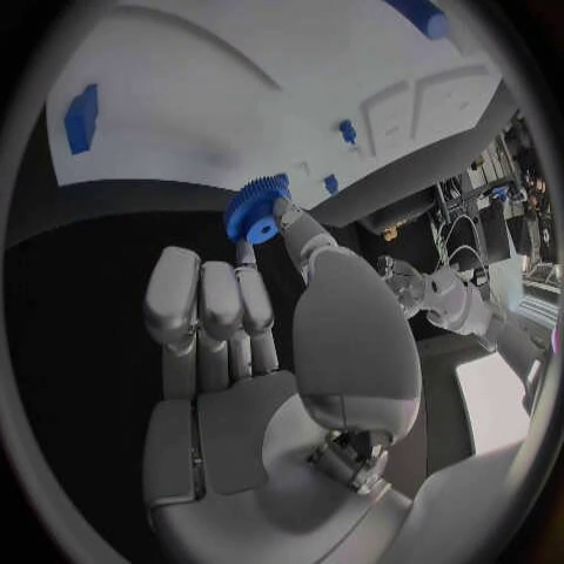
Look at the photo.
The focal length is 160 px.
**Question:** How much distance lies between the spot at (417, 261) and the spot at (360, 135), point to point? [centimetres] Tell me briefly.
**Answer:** 292.4 centimetres

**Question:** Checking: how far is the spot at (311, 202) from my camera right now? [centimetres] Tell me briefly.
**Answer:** 31.3 centimetres, roughly.

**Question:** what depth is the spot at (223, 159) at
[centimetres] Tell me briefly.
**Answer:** Its depth is about 13.3 centimetres.

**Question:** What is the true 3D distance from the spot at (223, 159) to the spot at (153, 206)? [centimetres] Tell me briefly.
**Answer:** roughly 10.3 centimetres

